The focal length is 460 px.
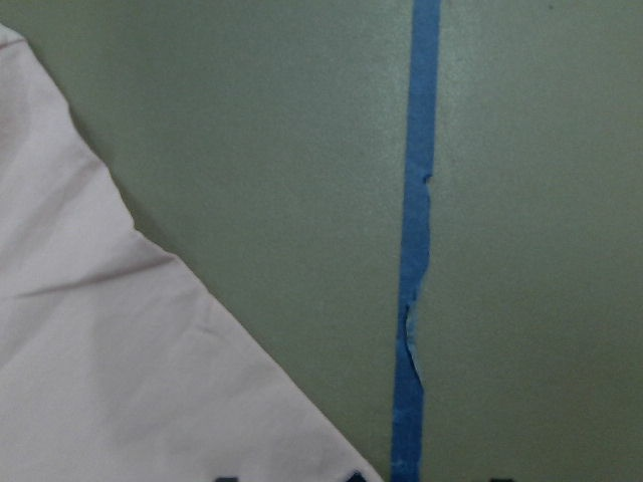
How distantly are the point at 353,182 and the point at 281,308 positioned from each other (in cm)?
5.1

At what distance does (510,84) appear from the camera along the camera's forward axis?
0.17 metres

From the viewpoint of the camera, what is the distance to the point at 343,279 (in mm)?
162

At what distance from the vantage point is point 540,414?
153mm

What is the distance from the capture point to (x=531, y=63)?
170 mm

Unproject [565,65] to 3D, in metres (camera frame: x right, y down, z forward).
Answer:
(0.088, -0.063, 0.169)

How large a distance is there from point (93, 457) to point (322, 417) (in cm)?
7.8

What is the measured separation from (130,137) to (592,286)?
0.566 ft

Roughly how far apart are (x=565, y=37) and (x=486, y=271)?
92mm

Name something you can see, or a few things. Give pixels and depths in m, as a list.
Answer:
- sleeve hem (9, 38): 0.179 m

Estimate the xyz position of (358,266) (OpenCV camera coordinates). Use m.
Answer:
(0.012, 0.010, 0.162)

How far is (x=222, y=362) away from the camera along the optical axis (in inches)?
6.28

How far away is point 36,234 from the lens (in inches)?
6.62

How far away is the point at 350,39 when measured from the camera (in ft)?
0.57

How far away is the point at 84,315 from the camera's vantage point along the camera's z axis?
164 millimetres
